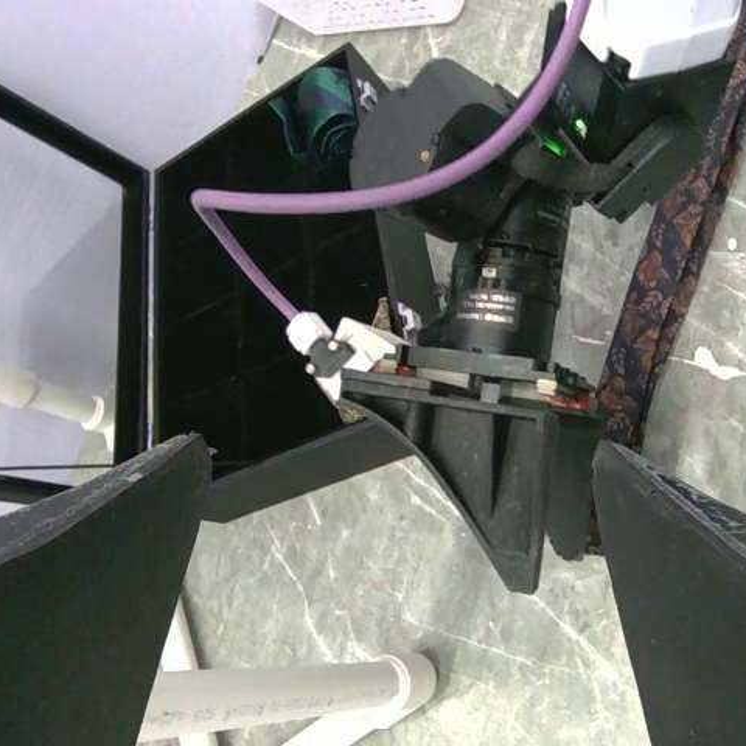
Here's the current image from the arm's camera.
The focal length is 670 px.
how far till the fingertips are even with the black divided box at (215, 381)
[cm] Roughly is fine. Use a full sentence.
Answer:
The along-axis distance from the fingertips to the black divided box at (215, 381) works out to 26 centimeters.
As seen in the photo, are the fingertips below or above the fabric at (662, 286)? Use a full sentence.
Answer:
The fingertips appear below the fabric at (662, 286) in the photo.
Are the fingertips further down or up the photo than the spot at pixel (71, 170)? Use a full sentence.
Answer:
The fingertips are further down in the photo.
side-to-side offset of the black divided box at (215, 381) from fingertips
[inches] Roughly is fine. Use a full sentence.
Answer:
Taken left-right from the claw, the black divided box at (215, 381) is located 7 inches to the left.
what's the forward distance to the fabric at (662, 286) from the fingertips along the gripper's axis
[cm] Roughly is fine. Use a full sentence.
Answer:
Depth-wise, along the approach, the fabric at (662, 286) lies in front of the fingers by 24 centimeters.
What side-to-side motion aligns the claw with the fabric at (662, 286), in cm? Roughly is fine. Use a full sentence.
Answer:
Relative to the jaws, the side-to-side position of the fabric at (662, 286) is 16 centimeters to the right.
